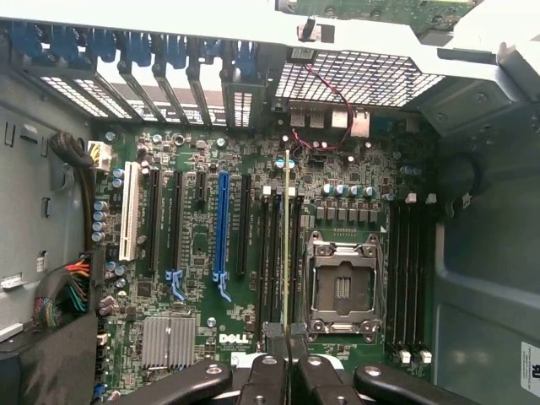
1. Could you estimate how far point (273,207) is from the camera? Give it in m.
Its depth is about 0.311 m.
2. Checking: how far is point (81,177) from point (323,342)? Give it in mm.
Somewhere around 265 mm.
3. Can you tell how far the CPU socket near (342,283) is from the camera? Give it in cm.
Close to 31.4 cm.
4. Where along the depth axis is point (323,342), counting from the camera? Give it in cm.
Roughly 31.3 cm from the viewpoint.
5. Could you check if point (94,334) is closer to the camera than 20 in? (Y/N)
Y
